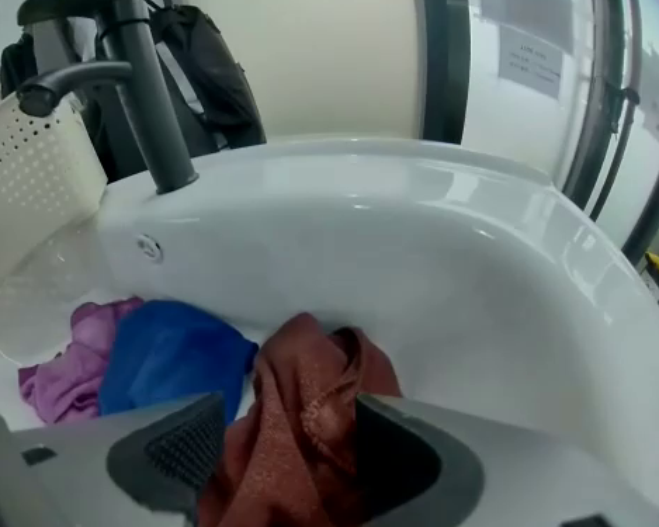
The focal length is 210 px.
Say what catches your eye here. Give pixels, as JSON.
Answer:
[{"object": "red towel", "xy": [291, 499]}]

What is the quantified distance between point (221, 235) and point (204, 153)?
353mm

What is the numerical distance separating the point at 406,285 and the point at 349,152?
0.119 meters

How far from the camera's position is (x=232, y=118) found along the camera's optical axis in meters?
0.362

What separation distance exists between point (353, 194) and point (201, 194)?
0.112 m

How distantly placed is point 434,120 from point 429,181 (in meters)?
0.831

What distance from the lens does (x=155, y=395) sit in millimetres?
100

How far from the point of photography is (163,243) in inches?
5.52

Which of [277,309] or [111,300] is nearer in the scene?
[277,309]

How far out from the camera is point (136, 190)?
0.571 feet

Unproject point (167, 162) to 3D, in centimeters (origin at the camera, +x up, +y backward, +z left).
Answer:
(9.3, -14.4, 13.4)

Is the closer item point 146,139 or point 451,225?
point 451,225

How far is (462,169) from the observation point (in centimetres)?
14.8

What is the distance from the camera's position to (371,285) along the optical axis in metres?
0.129

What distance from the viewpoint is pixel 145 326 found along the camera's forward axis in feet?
0.437

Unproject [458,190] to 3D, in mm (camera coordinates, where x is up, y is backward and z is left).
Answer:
(46, -123, -80)

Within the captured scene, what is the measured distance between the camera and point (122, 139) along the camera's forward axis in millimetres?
279

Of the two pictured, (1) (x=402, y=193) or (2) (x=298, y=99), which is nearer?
(1) (x=402, y=193)
